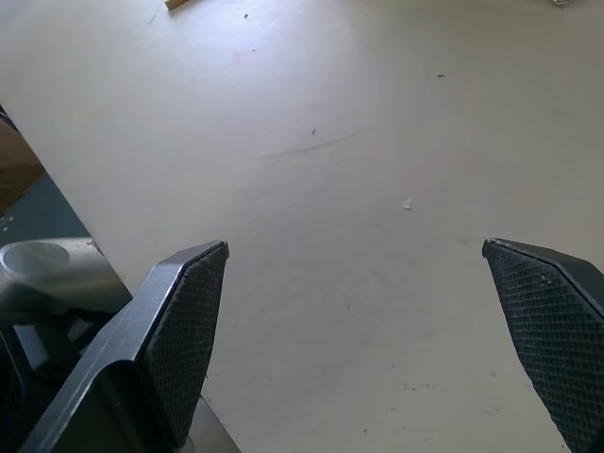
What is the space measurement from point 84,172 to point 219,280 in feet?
0.655

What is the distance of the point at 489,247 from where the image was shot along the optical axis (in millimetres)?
101

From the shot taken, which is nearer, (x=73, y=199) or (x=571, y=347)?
(x=571, y=347)

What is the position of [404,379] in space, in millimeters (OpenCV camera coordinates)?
(40, 58, 139)

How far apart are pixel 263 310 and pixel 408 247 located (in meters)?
0.073

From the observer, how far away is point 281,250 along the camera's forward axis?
0.186 metres

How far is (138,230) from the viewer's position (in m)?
0.212

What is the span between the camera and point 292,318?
16.6 cm

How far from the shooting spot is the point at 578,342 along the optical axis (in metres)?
0.066

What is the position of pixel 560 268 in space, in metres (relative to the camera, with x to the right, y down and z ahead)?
(0.053, 0.009, 0.074)

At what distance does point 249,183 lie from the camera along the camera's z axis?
212mm

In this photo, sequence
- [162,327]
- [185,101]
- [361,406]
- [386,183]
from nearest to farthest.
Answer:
[162,327], [361,406], [386,183], [185,101]

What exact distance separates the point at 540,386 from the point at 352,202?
0.126m

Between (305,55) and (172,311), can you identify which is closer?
(172,311)

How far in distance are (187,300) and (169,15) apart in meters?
0.330

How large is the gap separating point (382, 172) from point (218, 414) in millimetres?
139

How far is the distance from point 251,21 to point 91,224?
0.197m

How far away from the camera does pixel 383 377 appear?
0.143 meters

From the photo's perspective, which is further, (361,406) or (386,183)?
(386,183)

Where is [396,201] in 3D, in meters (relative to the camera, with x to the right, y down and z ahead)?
(0.050, -0.012, 0.186)

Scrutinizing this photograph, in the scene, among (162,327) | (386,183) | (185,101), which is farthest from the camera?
(185,101)

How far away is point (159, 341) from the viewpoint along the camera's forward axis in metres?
0.062

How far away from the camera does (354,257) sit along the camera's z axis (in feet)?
0.576
